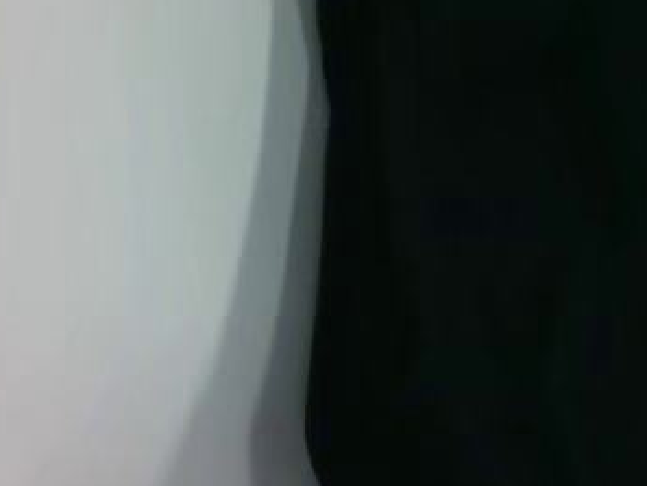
> Estimate how far from the lens the shirt located at 568,95 is. [m]
~0.312 m
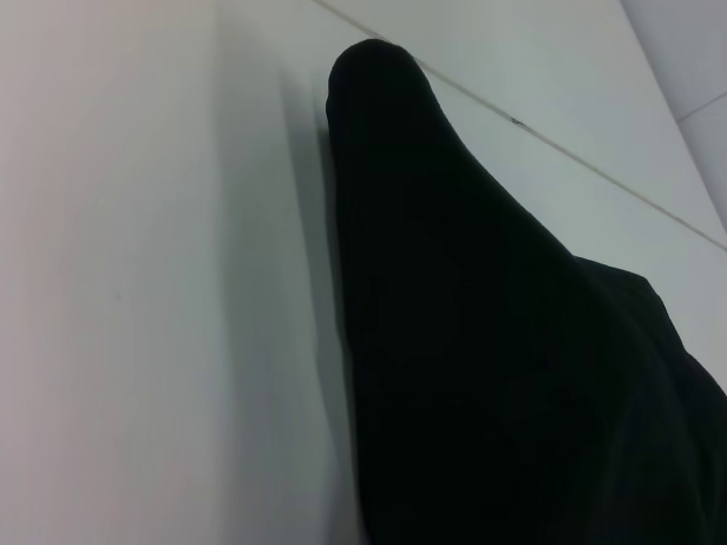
> Estimate how far from the lens the spot at pixel 550,71 is. [m]
~0.588 m
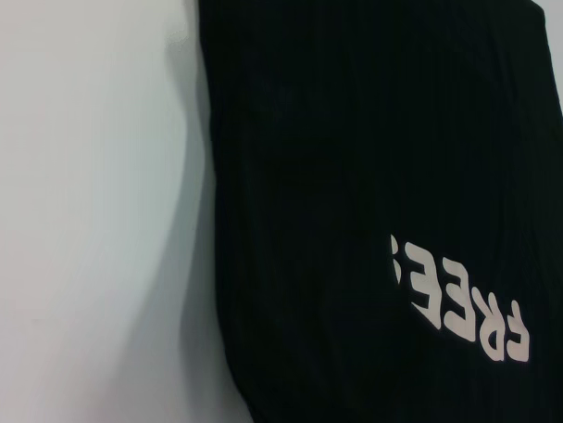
> Estimate how far from the lens the shirt located at 375,160 is. [m]
~0.364 m
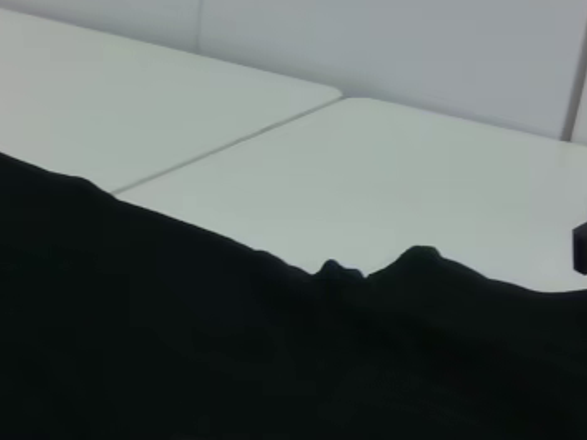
> Estimate how far from the lens the spot at pixel 330,75 is. [m]
~1.003 m
